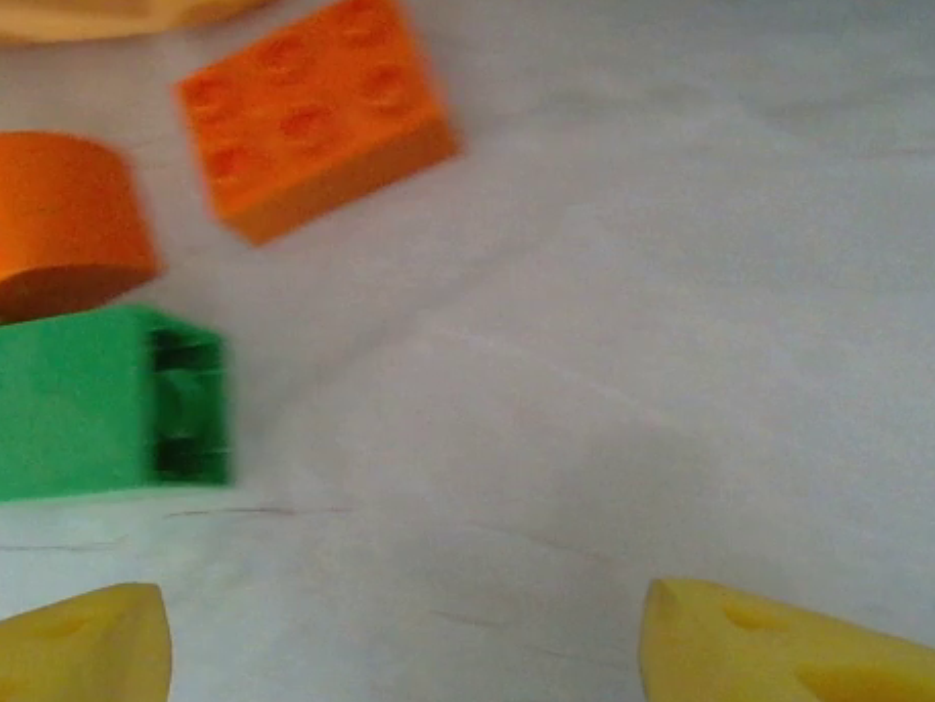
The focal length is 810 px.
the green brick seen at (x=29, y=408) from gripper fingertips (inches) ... 3
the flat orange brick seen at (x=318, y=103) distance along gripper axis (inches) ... 3
